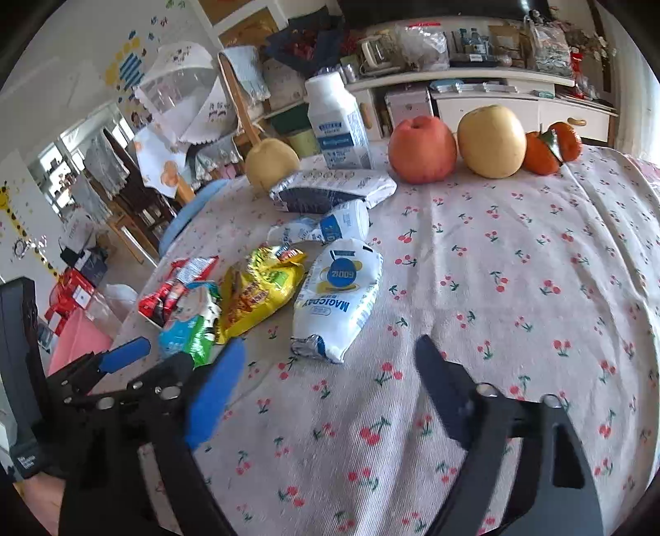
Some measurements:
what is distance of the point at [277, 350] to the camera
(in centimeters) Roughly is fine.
Around 18 centimeters

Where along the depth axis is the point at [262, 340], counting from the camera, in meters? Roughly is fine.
Around 0.19 meters

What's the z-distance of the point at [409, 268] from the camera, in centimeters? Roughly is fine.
Around 18 centimeters

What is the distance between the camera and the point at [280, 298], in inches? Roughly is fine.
Around 8 inches

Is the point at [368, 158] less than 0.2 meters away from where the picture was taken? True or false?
False

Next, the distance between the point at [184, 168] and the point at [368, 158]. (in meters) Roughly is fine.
Around 1.26 meters

